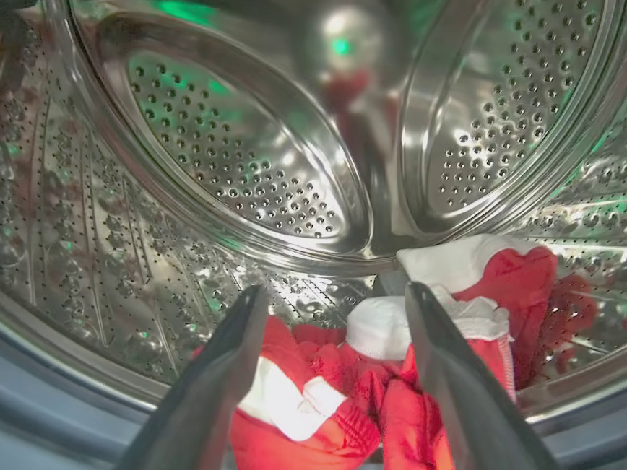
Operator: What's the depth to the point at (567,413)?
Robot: Around 15.4 cm.
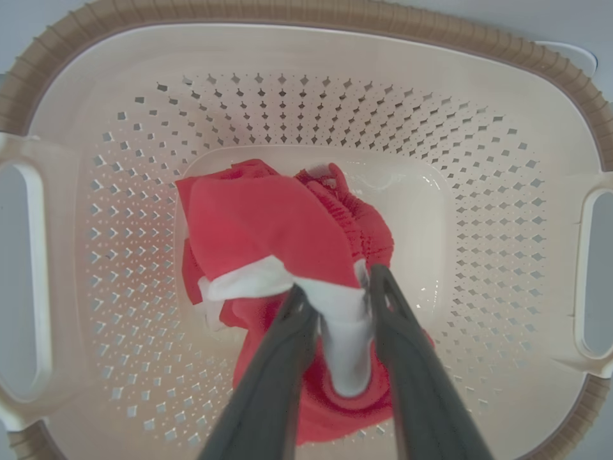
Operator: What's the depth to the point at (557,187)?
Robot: Around 15.0 cm.
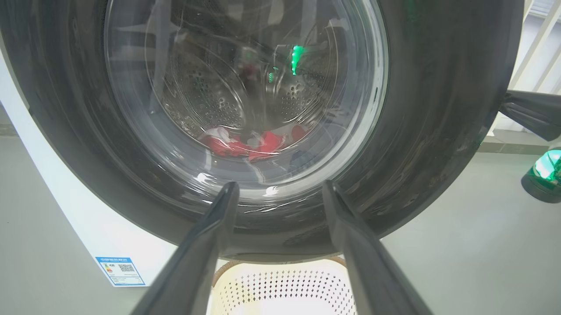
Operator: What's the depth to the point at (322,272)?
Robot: Around 44.6 cm.
